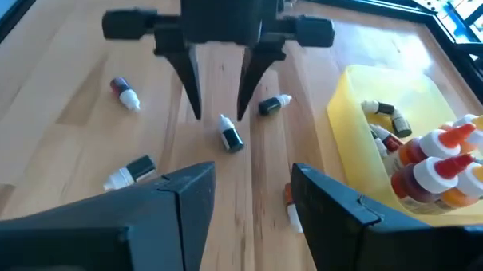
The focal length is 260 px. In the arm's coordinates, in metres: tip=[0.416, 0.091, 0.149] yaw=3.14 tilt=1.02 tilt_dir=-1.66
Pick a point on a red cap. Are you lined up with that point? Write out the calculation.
Red cap: pixel (449, 166)
Going straight down, the gripper lands at: (220, 253)
Error right in the image ≈ 0.171 m
Error up in the image ≈ 0.048 m
Image right, in the arm's axes = (cos(yaw), sin(yaw)) = (cos(3.14), sin(3.14)) = (-1.000, 0.002)
Image up, in the arm's axes = (-sin(yaw), cos(yaw)) = (-0.002, -1.000)
Move = error right × image right + error up × image up = 0.171 × (-1.000, 0.002) + 0.048 × (-0.002, -1.000) = (-0.171, -0.048) m
Goal = tip + move = (0.416, 0.091) + (-0.171, -0.048) = (0.245, 0.043) m
Distance to move = √((-0.171)² + (-0.048)²) = 0.178 m
Lined up (within 0.02 m)? 0.178 ≥ 0.02, so no
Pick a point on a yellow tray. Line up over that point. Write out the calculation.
Yellow tray: pixel (401, 88)
Going straight down, the gripper lands at: (220, 253)
Error right in the image ≈ 0.237 m
Error up in the image ≈ 0.204 m
Image right, in the arm's axes = (cos(yaw), sin(yaw)) = (cos(3.14), sin(3.14)) = (-1.000, 0.002)
Image up, in the arm's axes = (-sin(yaw), cos(yaw)) = (-0.002, -1.000)
Move = error right × image right + error up × image up = 0.237 × (-1.000, 0.002) + 0.204 × (-0.002, -1.000) = (-0.237, -0.204) m
Goal = tip + move = (0.416, 0.091) + (-0.237, -0.204) = (0.179, -0.113) m
Distance to move = √((-0.237)² + (-0.204)²) = 0.313 m
Lined up before the move (within 0.02 m)? 0.313 ≥ 0.02, so no
